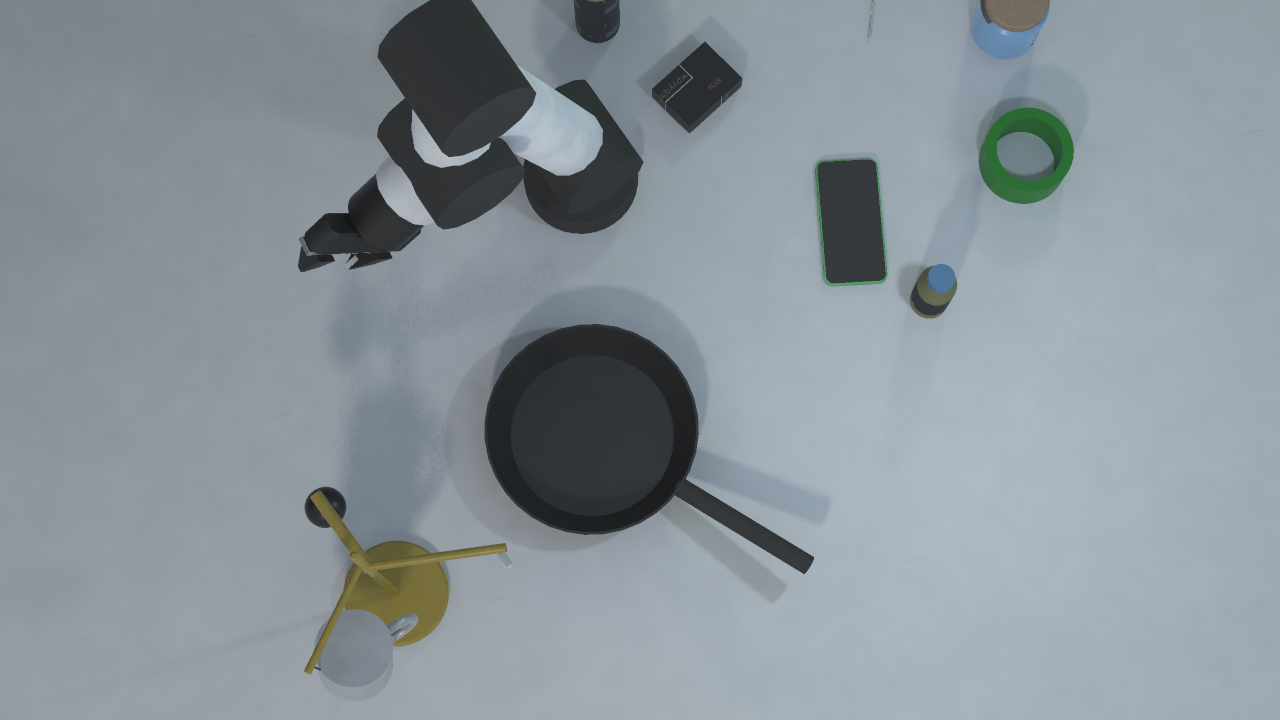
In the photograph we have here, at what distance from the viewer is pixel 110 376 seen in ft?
7.539

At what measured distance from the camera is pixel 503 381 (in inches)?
88.79

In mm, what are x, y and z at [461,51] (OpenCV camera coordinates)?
(-159, -275, 1784)

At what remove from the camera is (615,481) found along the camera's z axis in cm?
226.6

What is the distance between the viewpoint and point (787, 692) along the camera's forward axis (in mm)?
2218

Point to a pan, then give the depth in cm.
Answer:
[603, 437], 227.7 cm

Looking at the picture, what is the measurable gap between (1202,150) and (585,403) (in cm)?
78.5

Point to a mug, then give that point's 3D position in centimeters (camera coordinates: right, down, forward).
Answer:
[360, 653], at (-27.7, 29.1, 198.6)

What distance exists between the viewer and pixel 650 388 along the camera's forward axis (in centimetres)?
229.0

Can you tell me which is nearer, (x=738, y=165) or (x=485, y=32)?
(x=485, y=32)

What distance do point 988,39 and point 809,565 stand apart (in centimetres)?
65.7

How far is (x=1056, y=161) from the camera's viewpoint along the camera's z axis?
2339 millimetres

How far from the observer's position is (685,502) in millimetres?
2265

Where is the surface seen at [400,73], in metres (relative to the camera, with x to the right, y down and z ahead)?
(-0.216, -0.258, 1.806)

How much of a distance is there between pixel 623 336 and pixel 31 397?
0.682 m

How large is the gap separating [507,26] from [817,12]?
1.217 feet

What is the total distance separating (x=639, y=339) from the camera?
89.06 inches

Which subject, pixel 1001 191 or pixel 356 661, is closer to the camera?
pixel 356 661
